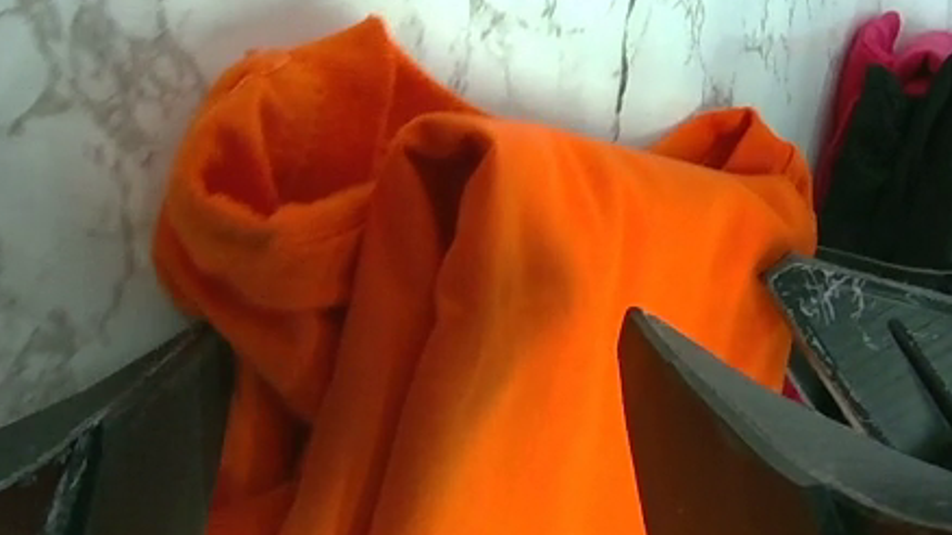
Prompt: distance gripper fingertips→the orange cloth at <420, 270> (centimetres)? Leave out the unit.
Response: 2.7

